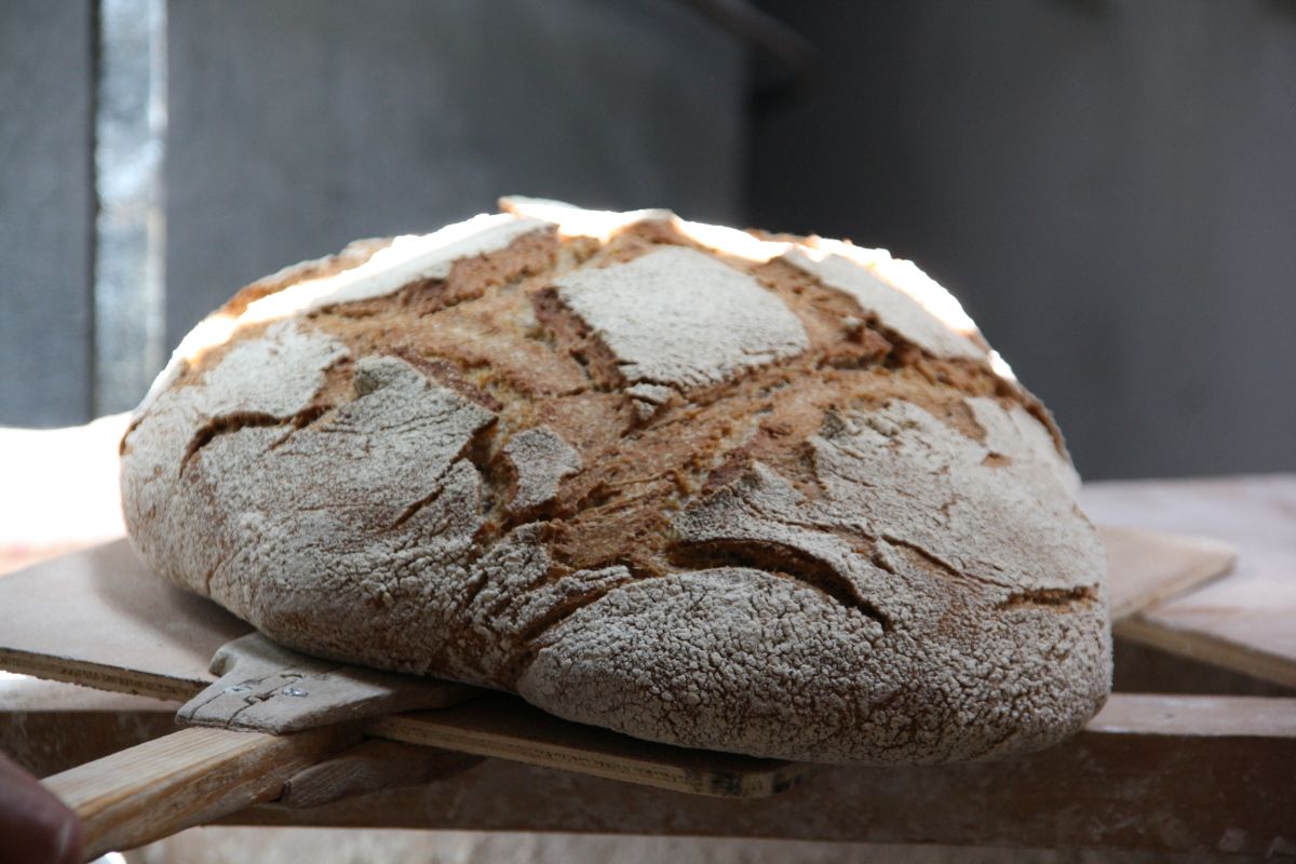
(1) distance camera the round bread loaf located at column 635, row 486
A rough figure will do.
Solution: 53 cm
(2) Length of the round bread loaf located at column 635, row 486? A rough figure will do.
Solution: 29 cm
